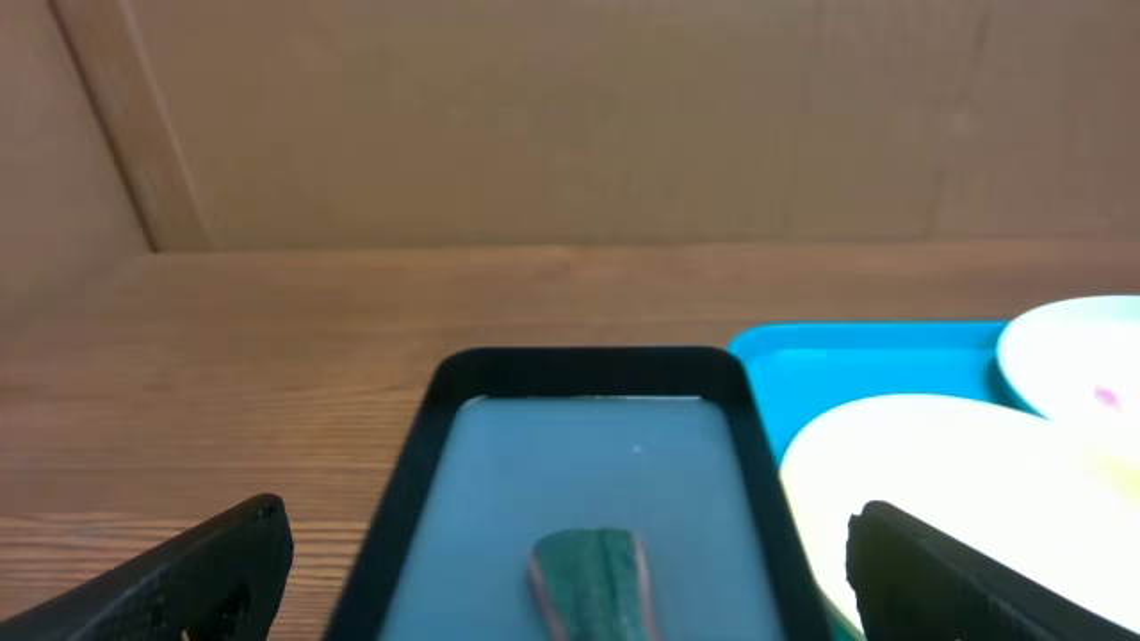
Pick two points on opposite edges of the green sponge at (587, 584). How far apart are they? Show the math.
Real size ≈ 4.7 cm
Edges: (535, 584), (647, 584)
Size in pixels = 647 − 535 = 112 px
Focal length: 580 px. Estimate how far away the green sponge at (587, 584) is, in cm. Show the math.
Distance = focal length × real size ÷ size in pixels = 580 × 4.7 ÷ 112 = 24.3 cm
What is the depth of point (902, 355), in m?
0.41
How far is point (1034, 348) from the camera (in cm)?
38.9
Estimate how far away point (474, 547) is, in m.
0.28
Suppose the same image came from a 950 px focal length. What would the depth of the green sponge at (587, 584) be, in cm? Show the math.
Distance = focal length × real size ÷ size in pixels = 950 × 4.7 ÷ 112 = 39.9 cm
